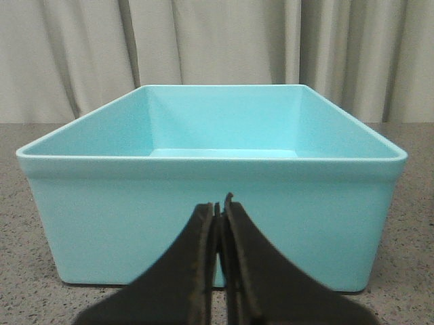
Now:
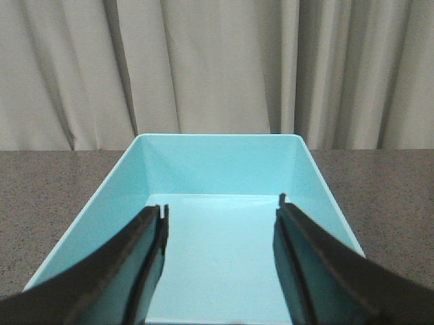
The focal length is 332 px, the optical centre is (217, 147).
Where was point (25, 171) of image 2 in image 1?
[30, 137]
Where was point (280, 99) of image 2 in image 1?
[284, 70]
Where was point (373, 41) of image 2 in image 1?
[376, 10]
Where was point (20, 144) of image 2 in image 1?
[26, 116]
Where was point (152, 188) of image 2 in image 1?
[157, 142]
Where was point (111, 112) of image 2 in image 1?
[117, 83]
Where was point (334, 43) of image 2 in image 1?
[337, 13]
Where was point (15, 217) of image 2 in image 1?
[18, 166]
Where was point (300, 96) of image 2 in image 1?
[304, 69]
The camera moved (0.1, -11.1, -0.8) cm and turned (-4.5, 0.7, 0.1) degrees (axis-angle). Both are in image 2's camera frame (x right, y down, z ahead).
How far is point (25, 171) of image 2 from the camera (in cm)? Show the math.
Match in image 1: (30, 137)
Lens distortion: small
Without the rotation = (30, 137) rotated by (4.5, -0.7, -0.1) degrees = (24, 111)
Parallax in y = 111 - 171 = -60 px
Pixels from centre = 111 - 147 = -36 px
Depth = (focal length × move down - pixels from centre × move ahead) / parallax = (332 × (-11.1) - (-36) × (-0.8)) / (-60) = (-3685.2 - 28.8) / (-60) = -3714 / (-60) = 61.9 cm
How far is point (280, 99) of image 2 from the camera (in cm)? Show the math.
Match in image 1: (284, 70)
Lens distortion: small
Without the rotation = (284, 70) rotated by (4.5, -0.7, -0.1) degrees = (281, 42)
Parallax in y = 42 - 99 = -57 px
Pixels from centre = 42 - 147 = -105 px
Depth = (focal length × move down - pixels from centre × move ahead) / parallax = (332 × (-11.1) - (-105) × (-0.8)) / (-57) = (-3685.2 - 84) / (-57) = -3769.2 / (-57) = 66.1 cm
